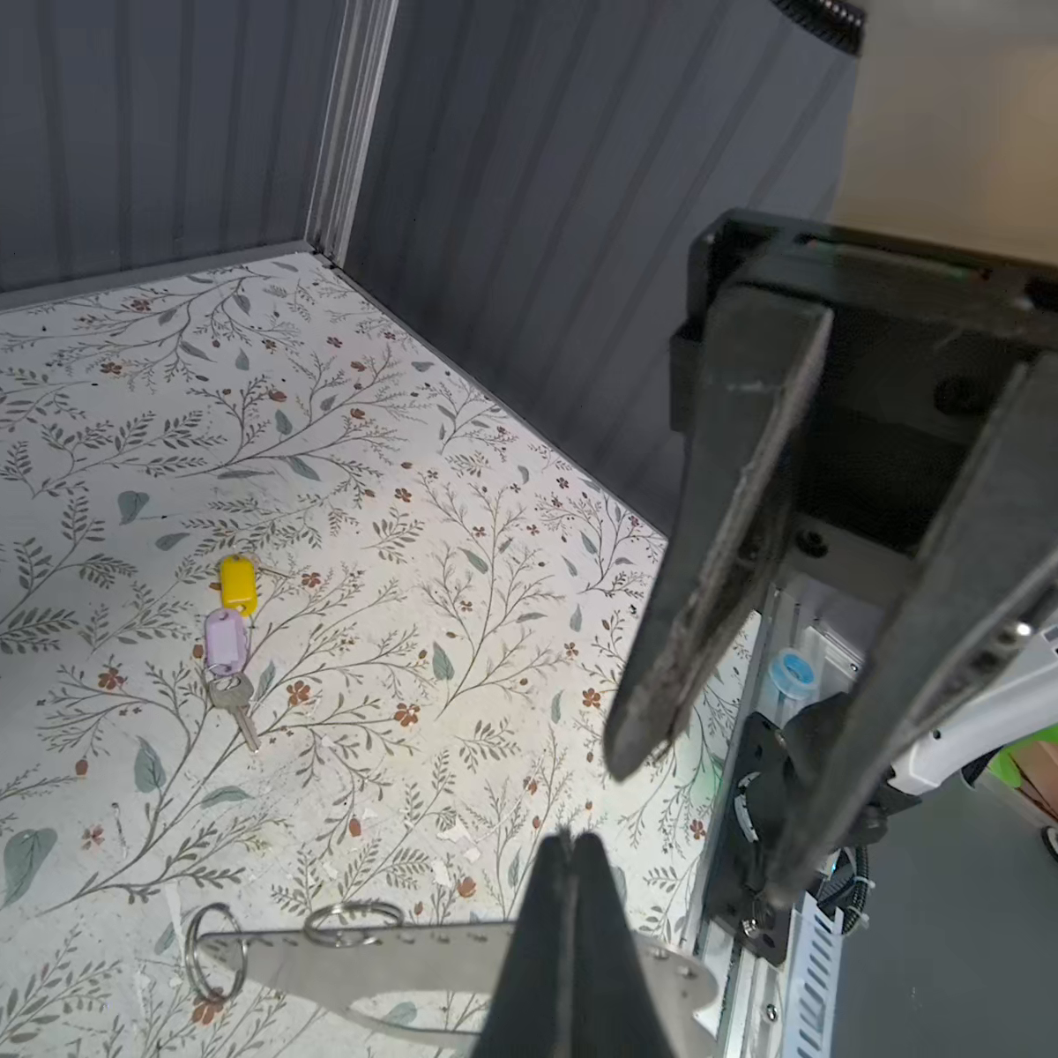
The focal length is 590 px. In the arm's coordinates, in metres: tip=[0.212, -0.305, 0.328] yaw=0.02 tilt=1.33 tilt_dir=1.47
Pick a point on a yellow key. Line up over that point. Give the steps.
Yellow key: pixel (236, 578)
Where the gripper would land: below the picture
Gap right in the picture ≈ -0.126 m
Gap up in the picture ≈ 0.261 m
Picture right, in the arm's axes = (cos(yaw), sin(yaw)) = (cos(0.02), sin(0.02)) = (1.000, 0.020)
Picture up, in the arm's axes = (-sin(yaw), cos(yaw)) = (-0.020, 1.000)
Move = gap right · picture right + gap up · picture up = -0.126 · (1.000, 0.020) + 0.261 · (-0.020, 1.000) = (-0.131, 0.258) m
New position = tip + move = (0.212, -0.305) + (-0.131, 0.258) = (0.081, -0.047) m
Length of the move = √((-0.131)² + 0.258²) = 0.289 m
Lined up before the move (within 0.02 m)? 0.289 ≥ 0.02, so no
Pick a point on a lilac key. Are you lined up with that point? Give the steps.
Lilac key: pixel (225, 638)
Where the gripper would land: below the picture
Gap right in the picture ≈ -0.116 m
Gap up in the picture ≈ 0.214 m
Picture right, in the arm's axes = (cos(yaw), sin(yaw)) = (cos(0.02), sin(0.02)) = (1.000, 0.020)
Picture up, in the arm's axes = (-sin(yaw), cos(yaw)) = (-0.020, 1.000)
Move = gap right · picture right + gap up · picture up = -0.116 · (1.000, 0.020) + 0.214 · (-0.020, 1.000) = (-0.120, 0.212) m
New position = tip + move = (0.212, -0.305) + (-0.120, 0.212) = (0.092, -0.093) m
Length of the move = √((-0.120)² + 0.212²) = 0.244 m
Lined up (within 0.02 m)? 0.244 ≥ 0.02, so no
